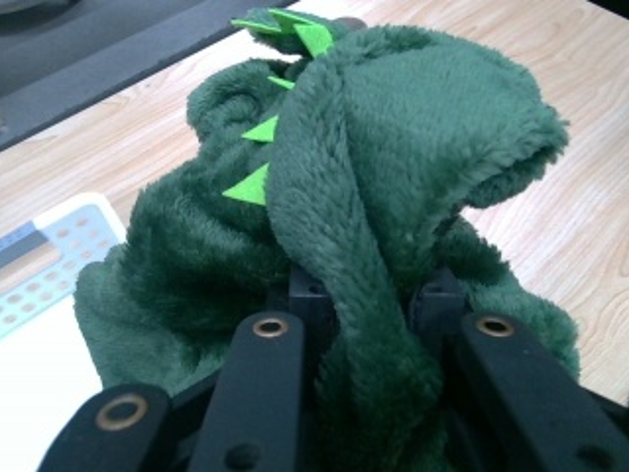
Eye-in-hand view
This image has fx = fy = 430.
(1) How far away from the viewer does the spot at pixel column 553, row 87 sit?
Solution: approximately 43.1 centimeters
(2) How far away from the viewer does the fleece at pixel column 390, row 177 sit?
Solution: approximately 7.9 centimeters
(3) How far away from the viewer does the spot at pixel column 177, row 244 sit?
Solution: approximately 10.7 centimeters
(4) How far away from the viewer does the spot at pixel column 57, row 242 sit?
Solution: approximately 29.9 centimeters
(5) How far away from the viewer does the spot at pixel column 551, row 77 sit?
Solution: approximately 43.8 centimeters
